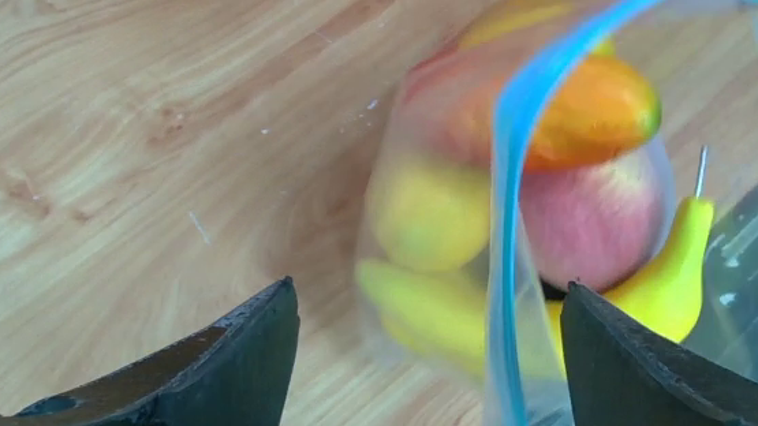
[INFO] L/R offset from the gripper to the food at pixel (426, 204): 0.3 centimetres left
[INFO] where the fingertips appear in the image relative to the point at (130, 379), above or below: above
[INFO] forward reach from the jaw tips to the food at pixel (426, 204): 8.4 centimetres
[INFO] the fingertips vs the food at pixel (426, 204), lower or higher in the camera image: lower
